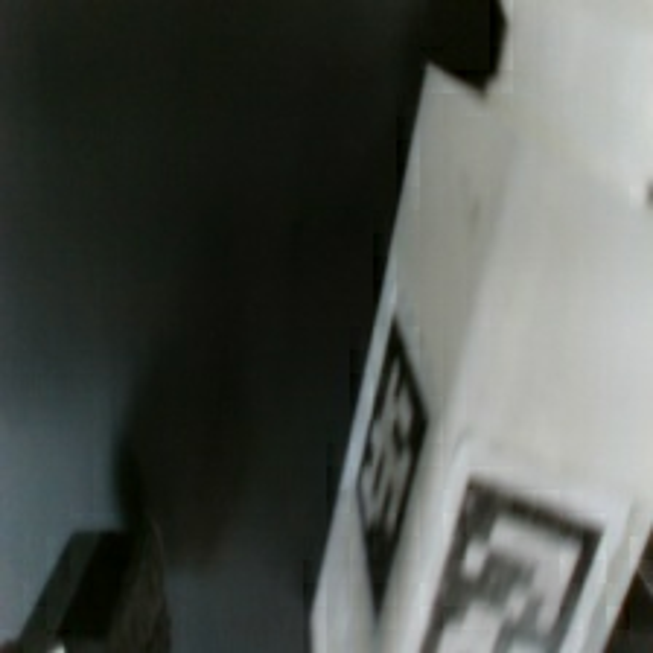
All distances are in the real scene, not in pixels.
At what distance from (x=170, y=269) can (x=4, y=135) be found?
26 mm

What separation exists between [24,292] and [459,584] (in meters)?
0.072

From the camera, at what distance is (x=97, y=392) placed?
0.080m

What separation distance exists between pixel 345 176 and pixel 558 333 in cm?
3.5

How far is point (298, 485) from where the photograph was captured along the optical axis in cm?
8.9

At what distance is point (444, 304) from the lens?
6.2cm

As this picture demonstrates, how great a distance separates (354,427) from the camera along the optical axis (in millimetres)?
87

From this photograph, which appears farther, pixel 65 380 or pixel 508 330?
pixel 65 380

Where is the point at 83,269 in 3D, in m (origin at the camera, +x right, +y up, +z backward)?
(-0.040, 0.005, -0.075)

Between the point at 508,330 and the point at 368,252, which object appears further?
the point at 368,252

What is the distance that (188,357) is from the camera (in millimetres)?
80

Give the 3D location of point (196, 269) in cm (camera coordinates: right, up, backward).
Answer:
(-2.2, 0.5, -7.7)

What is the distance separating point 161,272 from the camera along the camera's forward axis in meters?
0.076

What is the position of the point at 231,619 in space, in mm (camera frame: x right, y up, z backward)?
(-20, -34, -94)

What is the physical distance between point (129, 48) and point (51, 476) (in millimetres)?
45

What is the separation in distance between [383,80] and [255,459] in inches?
1.75

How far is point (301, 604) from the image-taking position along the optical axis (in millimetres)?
95

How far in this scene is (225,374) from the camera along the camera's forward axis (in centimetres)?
8.2

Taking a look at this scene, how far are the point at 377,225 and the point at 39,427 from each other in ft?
0.202

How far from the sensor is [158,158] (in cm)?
7.2
